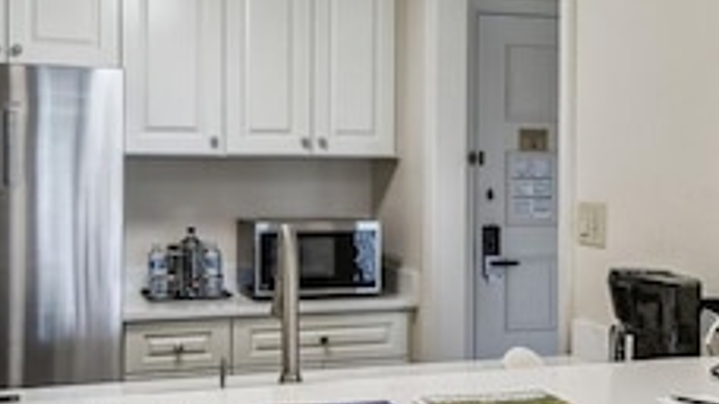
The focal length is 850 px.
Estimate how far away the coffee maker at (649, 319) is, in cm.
186.8
